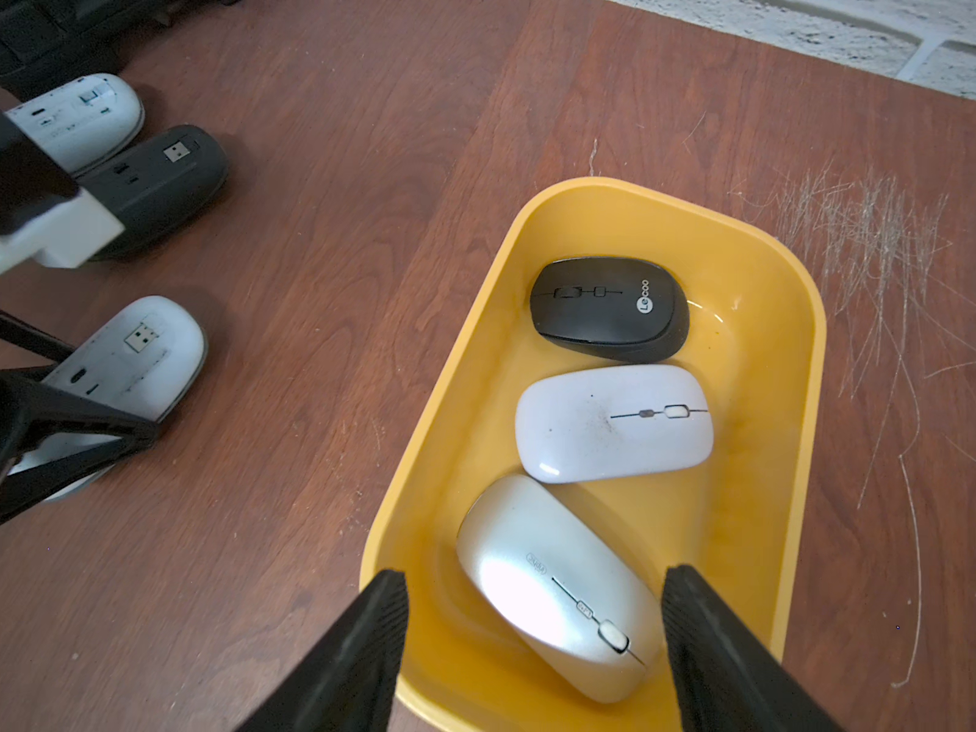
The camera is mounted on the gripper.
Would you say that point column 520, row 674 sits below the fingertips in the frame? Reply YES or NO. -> YES.
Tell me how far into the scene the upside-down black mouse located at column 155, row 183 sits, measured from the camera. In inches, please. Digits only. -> 10.5
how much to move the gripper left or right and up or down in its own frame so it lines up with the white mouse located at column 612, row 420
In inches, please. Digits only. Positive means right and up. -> [1.5, -1.6]
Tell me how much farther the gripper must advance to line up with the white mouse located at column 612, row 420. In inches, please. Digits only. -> 4.9
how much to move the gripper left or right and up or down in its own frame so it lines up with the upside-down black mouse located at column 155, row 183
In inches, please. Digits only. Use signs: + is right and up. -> [-9.9, 2.5]
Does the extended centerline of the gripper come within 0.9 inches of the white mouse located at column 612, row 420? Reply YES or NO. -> NO.
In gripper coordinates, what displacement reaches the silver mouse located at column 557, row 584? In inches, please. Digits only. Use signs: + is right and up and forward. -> [0.3, -3.5, 2.7]
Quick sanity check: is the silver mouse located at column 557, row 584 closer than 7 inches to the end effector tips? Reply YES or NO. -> YES.
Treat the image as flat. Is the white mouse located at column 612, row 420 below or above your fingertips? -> Above.
